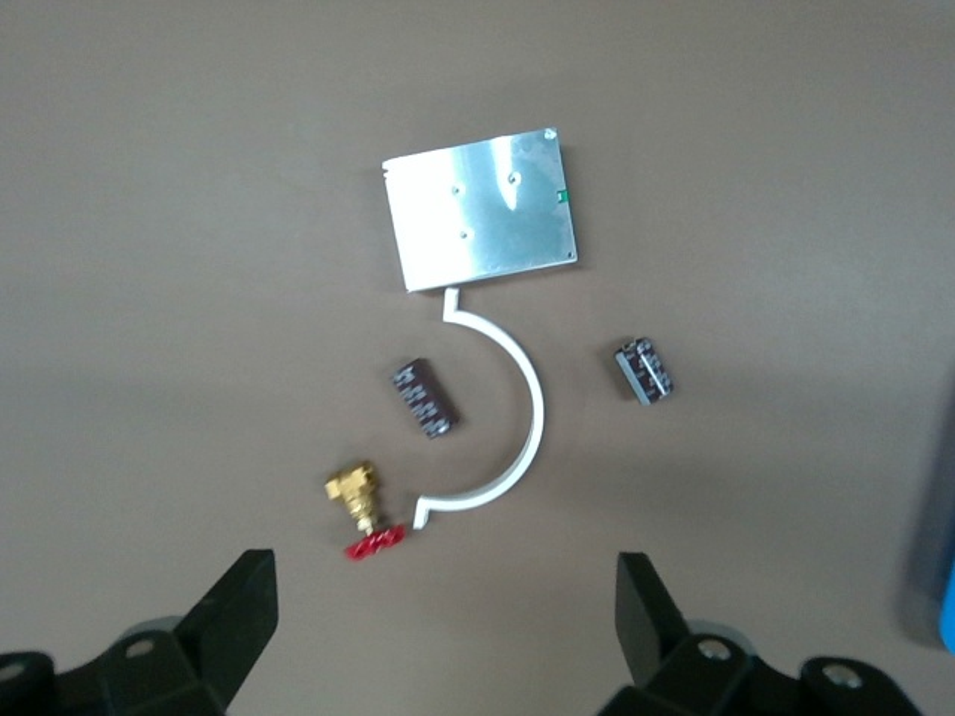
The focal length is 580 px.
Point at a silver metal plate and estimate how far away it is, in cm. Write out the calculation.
Location: (482, 208)
Opposite edges: (394, 227), (567, 194)
Size in pixels = sqrt((567 - 394)**2 + (227 - 194)**2) = 176 px
True size ~ 13.0 cm
Distance = focal length * true size / size in pixels = 580 * 13.0 / 176 = 42.8 cm
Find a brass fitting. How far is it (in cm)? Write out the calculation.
Location: (352, 485)
Opposite edges: (329, 497), (373, 497)
Size in pixels = 373 - 329 = 44 px
True size ~ 3.6 cm
Distance = focal length * true size / size in pixels = 580 * 3.6 / 44 = 47.5 cm
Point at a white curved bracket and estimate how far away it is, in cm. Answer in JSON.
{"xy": [496, 488], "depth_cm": 47.0}
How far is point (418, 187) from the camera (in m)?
0.427
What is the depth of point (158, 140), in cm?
46.9
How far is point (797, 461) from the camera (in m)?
0.479
